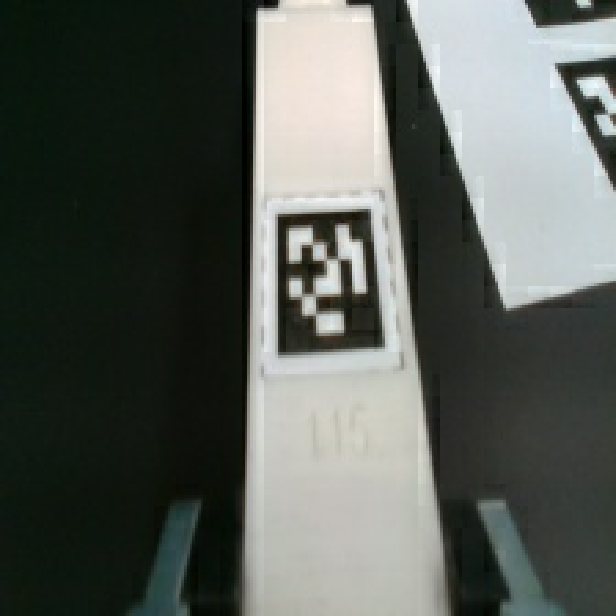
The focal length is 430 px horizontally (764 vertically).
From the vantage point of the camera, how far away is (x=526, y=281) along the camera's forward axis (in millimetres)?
128

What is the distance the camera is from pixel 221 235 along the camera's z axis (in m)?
0.127

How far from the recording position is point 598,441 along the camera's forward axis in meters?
0.111

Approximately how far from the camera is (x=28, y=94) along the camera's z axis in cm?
14.4

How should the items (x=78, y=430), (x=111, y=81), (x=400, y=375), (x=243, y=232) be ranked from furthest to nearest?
1. (x=111, y=81)
2. (x=243, y=232)
3. (x=78, y=430)
4. (x=400, y=375)

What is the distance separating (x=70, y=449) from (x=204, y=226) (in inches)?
1.89

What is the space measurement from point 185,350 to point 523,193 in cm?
10.9

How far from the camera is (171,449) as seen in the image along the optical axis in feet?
0.338

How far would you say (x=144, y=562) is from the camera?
94mm

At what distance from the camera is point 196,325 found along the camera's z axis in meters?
0.116

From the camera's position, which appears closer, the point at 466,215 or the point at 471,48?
the point at 466,215

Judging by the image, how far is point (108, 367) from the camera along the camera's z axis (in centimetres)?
11.0

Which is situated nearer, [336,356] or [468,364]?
[336,356]

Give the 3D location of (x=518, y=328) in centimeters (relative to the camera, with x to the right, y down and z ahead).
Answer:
(5.8, 0.4, 12.2)

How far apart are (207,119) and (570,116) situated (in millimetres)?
128

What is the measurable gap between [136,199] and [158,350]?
0.108 feet

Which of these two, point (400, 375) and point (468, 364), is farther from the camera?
point (468, 364)

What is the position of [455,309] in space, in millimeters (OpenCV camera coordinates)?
(40, 1, 123)

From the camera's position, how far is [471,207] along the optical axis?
0.137 m

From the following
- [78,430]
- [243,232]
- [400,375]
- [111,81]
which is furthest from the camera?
[111,81]

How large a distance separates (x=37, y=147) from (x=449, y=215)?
12.9 centimetres

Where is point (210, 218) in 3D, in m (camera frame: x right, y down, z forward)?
(-0.030, -0.014, 0.129)

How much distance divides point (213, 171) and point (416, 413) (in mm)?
91
